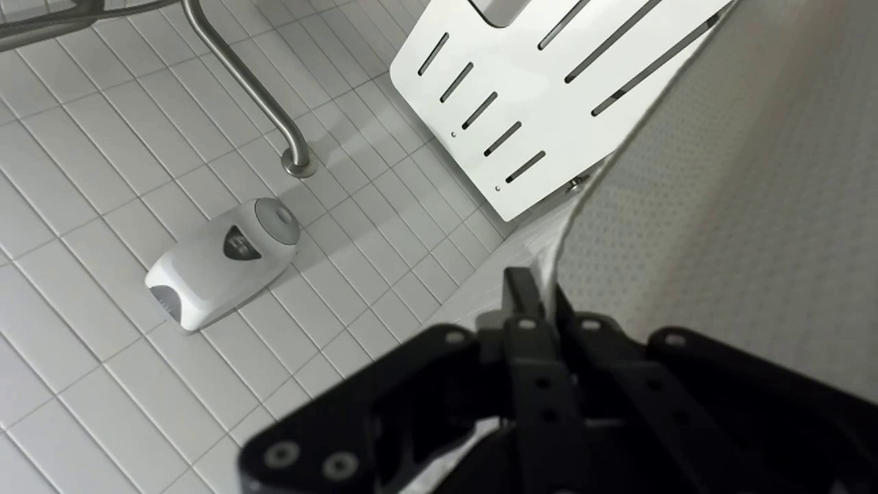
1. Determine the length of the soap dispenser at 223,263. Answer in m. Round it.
It's about 0.28 m long.
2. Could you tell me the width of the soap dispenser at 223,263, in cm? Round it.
Just about 15 cm.
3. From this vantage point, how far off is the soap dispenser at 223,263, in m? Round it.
It's 0.87 m away.
